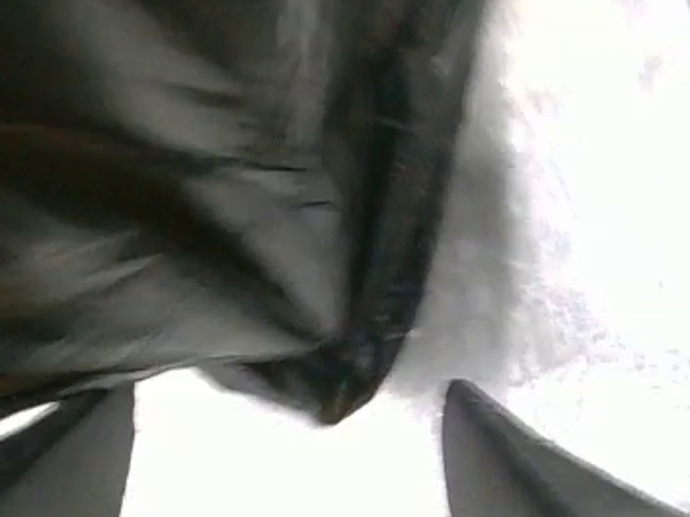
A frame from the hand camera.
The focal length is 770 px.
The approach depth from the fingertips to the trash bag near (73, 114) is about 0.07 metres.
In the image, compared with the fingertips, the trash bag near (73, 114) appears higher.
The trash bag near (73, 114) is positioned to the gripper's left.
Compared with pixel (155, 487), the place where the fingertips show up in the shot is higher.
